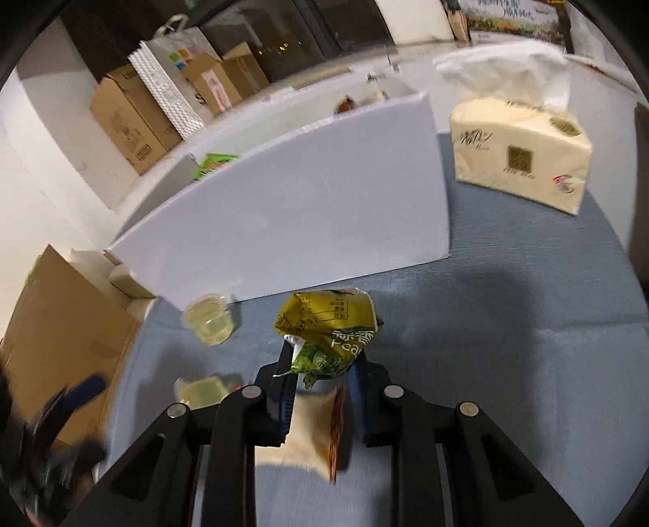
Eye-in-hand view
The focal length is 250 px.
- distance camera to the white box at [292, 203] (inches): 6
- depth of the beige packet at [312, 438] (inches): 5
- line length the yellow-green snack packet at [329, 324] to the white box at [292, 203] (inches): 3
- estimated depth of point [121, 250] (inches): 7
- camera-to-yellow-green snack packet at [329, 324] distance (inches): 4
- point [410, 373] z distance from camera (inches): 5
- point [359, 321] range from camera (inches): 4
